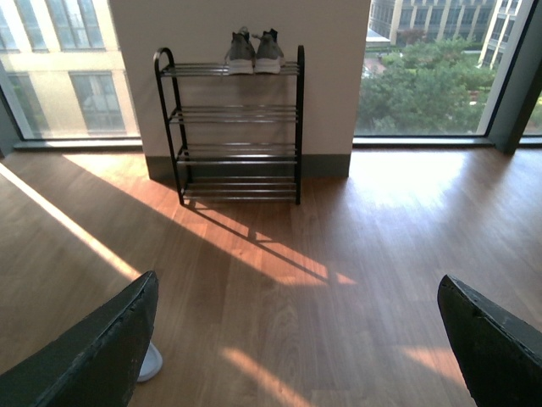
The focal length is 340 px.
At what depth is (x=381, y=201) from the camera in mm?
1291

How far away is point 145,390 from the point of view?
696 millimetres

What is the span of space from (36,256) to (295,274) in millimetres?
795

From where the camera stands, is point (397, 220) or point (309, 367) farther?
point (397, 220)

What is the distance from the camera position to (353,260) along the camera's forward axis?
3.290ft

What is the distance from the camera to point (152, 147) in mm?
1338

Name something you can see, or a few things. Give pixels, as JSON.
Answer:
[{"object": "shoe rack", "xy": [238, 114]}]

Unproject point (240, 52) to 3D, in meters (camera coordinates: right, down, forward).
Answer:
(-0.091, -0.471, 1.023)

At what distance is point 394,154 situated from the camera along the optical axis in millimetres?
1664

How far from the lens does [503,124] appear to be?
1.61 metres

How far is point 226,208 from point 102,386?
1.18 metres

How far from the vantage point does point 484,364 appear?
0.08m

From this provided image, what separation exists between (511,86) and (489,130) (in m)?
0.22

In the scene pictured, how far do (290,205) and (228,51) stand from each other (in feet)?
1.85

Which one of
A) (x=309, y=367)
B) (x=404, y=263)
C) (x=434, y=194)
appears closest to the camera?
(x=309, y=367)

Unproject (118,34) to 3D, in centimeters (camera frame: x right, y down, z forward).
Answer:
(-51.2, -58.3, 112.5)

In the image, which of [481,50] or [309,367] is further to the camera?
[481,50]

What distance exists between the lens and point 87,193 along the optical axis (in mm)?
1341
